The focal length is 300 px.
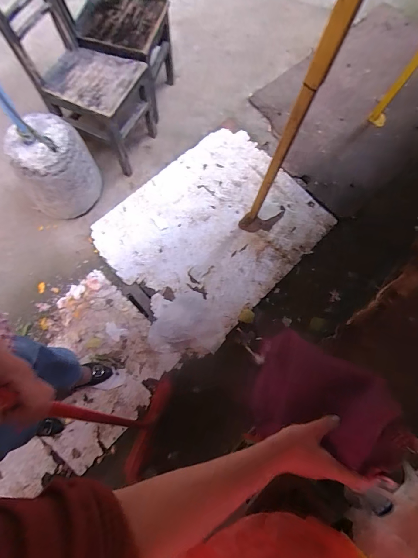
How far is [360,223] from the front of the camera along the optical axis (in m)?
1.471

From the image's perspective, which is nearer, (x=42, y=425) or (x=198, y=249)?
(x=42, y=425)

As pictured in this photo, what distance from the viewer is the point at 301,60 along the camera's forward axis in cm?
177.7

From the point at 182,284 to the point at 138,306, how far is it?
0.209 m

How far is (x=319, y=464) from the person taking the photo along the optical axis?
15.65 inches

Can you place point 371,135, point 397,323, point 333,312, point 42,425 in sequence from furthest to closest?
point 371,135 → point 333,312 → point 42,425 → point 397,323

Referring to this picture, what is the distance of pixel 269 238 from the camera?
1416 millimetres

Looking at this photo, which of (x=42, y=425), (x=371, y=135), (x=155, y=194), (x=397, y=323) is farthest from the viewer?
(x=371, y=135)

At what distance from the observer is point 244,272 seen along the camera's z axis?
134.6 centimetres

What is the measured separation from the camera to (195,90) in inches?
65.74

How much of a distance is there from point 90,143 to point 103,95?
279mm

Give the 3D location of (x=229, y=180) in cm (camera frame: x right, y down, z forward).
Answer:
(9.9, -47.3, 150.4)

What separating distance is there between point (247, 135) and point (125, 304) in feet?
3.388

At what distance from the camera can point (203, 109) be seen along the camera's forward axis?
1.617m

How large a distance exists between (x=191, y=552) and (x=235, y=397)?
75.3 cm

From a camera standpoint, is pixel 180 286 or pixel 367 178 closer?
pixel 180 286

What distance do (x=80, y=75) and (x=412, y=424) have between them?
1.562 metres

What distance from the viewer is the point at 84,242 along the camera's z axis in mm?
1359

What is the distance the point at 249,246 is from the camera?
1.386m

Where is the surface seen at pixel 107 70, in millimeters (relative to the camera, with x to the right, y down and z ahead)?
(-424, -853, 1276)

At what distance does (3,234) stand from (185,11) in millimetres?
1718

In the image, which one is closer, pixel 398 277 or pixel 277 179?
pixel 398 277

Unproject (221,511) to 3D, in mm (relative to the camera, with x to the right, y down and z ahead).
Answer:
(13, 251, 314)
